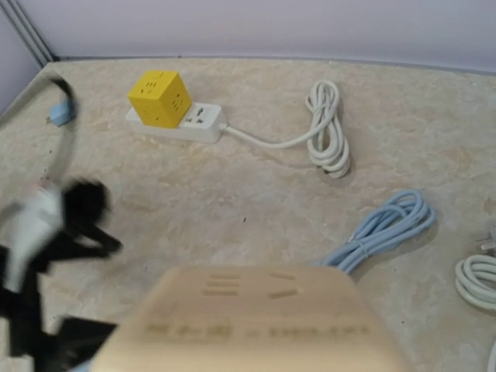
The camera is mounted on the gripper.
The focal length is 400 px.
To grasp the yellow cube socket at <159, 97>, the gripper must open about 7.8 cm.
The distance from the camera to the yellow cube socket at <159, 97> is 51.0 cm.
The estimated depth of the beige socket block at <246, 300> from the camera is 7.8 cm.
